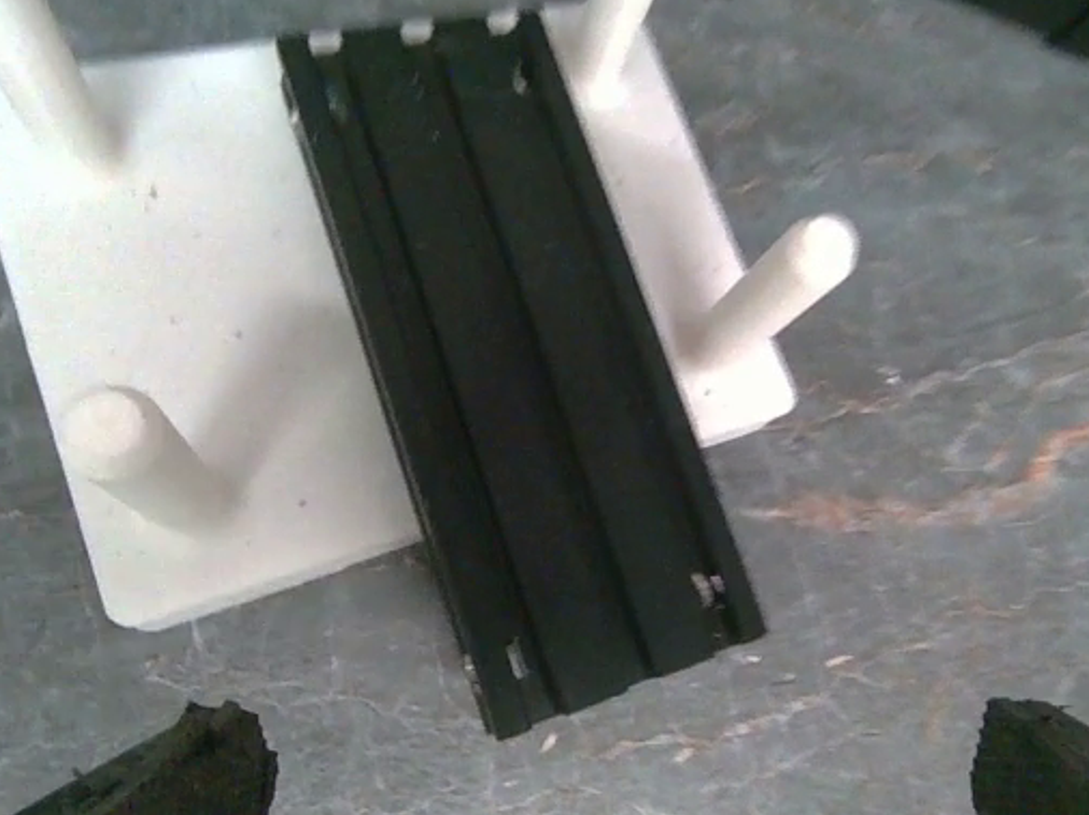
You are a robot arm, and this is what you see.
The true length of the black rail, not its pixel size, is 0.153 metres.
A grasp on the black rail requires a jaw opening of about 0.060 metres.
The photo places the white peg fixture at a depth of 0.174 metres.
